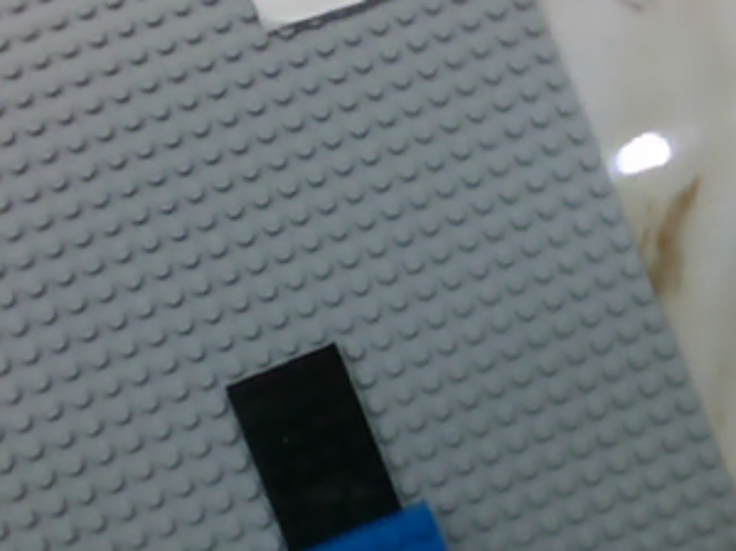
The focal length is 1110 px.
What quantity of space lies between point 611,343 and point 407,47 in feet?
0.325

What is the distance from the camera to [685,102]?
31.2 centimetres

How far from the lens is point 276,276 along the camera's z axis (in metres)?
0.301

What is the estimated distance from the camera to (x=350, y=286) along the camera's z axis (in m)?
0.301

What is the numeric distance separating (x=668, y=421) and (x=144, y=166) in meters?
0.160

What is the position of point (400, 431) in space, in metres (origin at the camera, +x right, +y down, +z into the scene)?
(0.009, 0.043, 0.303)

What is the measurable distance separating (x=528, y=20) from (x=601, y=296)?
0.079m

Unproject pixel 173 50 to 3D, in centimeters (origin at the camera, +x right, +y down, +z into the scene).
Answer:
(-5.2, -6.1, 30.0)

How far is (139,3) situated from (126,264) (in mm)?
70

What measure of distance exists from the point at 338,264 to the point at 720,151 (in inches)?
4.41

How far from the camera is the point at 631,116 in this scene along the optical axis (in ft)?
1.018

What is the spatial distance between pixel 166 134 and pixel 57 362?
0.067m

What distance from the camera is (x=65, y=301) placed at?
0.966ft

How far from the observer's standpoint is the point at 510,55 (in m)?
0.306

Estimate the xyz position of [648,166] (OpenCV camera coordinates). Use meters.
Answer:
(0.078, -0.031, 0.310)

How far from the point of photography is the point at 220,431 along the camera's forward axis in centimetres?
29.7

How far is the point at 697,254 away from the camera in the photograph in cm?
31.1

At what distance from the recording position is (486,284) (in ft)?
1.000
